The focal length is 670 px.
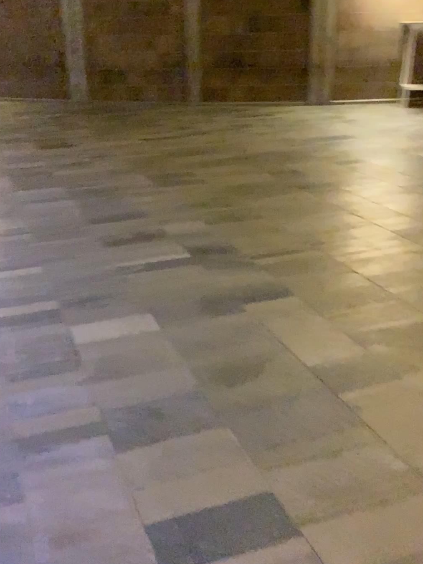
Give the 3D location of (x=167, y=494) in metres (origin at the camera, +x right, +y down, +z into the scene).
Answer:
(-0.13, 0.64, 2.02)

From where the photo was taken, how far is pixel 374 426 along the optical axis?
2327 mm

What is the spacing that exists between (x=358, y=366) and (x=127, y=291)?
1326 mm

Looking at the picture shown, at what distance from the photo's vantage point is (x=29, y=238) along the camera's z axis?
169 inches

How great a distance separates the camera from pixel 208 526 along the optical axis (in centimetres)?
189

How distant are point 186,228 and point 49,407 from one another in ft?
7.19

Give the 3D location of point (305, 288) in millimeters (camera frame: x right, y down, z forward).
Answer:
(493, 33, 3493)

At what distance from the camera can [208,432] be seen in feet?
7.60

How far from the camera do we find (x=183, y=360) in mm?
2800

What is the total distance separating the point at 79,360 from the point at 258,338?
0.79 meters

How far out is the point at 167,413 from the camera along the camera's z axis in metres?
2.43

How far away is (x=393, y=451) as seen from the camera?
2197mm

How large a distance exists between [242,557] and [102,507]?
0.45 m

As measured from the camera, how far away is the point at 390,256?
12.8 feet

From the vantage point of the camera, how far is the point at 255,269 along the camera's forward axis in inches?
148

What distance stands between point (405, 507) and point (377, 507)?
82mm

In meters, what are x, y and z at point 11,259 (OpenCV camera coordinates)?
(-1.18, -0.13, 3.93)
